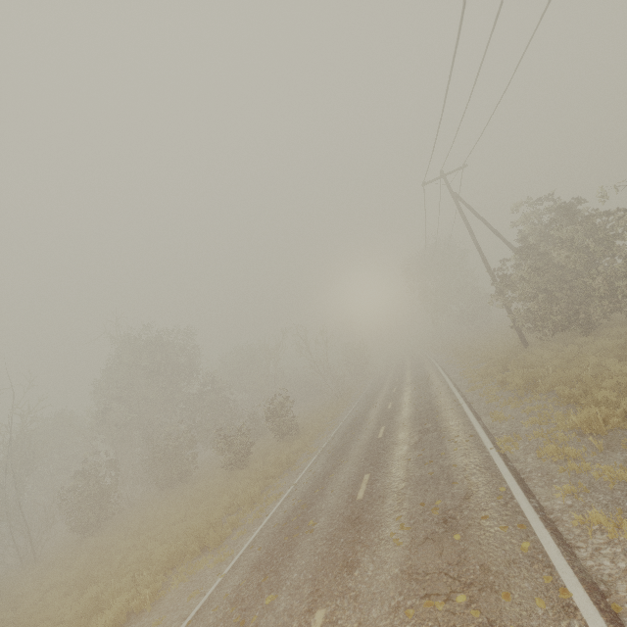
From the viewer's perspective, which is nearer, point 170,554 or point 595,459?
point 595,459

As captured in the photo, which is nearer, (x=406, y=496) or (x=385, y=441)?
(x=406, y=496)

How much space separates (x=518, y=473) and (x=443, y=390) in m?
10.3

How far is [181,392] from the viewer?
2789 centimetres

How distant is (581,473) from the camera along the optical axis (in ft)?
19.8

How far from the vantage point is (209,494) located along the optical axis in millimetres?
17484

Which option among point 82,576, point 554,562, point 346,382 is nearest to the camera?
point 554,562

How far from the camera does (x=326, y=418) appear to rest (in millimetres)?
26156

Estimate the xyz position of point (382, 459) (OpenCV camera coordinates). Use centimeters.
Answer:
(232, 491, 1051)

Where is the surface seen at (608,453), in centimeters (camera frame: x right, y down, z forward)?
(592, 280, 628)

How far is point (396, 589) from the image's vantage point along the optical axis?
16.1 feet

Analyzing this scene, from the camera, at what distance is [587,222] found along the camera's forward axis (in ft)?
44.3

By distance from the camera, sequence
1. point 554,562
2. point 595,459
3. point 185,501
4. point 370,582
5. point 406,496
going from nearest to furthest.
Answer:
point 554,562, point 370,582, point 595,459, point 406,496, point 185,501

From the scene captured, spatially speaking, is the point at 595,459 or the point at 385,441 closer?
the point at 595,459

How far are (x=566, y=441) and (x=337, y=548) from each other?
5813 mm

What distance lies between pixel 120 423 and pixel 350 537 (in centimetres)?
2496

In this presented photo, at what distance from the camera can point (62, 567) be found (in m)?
16.0

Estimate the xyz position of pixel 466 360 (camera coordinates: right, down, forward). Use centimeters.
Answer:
(1149, 349, 2348)

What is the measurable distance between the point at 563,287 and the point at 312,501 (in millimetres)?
15241

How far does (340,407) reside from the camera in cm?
2828

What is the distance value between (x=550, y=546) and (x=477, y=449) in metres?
4.06
